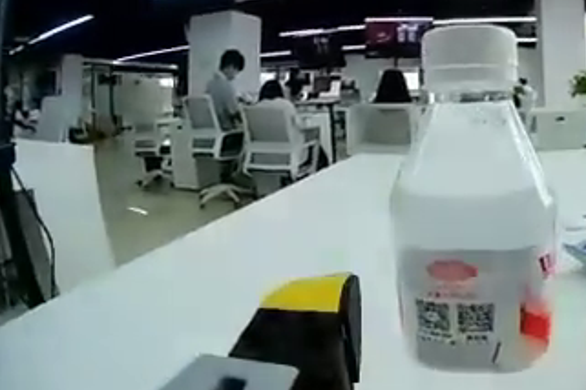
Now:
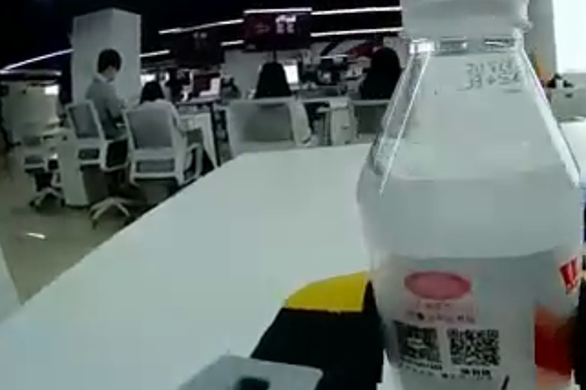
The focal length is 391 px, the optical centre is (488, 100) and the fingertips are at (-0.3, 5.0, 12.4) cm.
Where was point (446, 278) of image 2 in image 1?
[458, 265]
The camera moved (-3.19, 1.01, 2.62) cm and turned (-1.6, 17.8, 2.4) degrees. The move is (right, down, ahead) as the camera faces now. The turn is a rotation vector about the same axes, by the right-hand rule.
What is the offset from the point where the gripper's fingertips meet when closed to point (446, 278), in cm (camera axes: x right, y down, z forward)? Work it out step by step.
In image 1: (458, 265)
Lens distortion: significant, but it mostly cancels in the depth
Without the rotation = (458, 265) rotated by (1.6, -17.8, -2.4) degrees = (337, 268)
Disparity in x = 337 − 446 = -109 px
Pixels from centre = 337 − 488 = -151 px
Depth = (focal length × move right − pixels from centre × move ahead) ÷ disparity = (391 × (-3.19) − (-151) × 2.62) ÷ (-109) = (-1247.29 − (-395.62)) ÷ (-109) = -851.67 ÷ (-109) = 7.8 cm
Right of the camera ≈ -0.9 cm
Down from the camera ≈ 3.9 cm
From the fingertips = (right, down, depth) − fingertips = (-0.9, 3.9, 7.8) − (-0.3, 5.0, 12.4) = (-0.6, -1.1, -4.6) cm
Between the fingers? maybe
